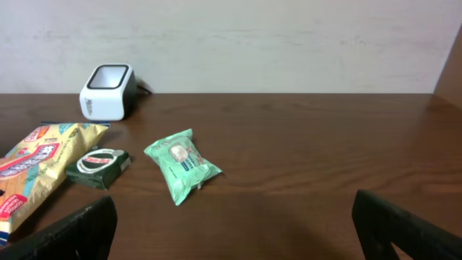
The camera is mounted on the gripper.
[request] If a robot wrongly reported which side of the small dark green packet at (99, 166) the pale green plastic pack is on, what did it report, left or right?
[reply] left
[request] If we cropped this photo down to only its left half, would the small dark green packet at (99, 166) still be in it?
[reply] yes
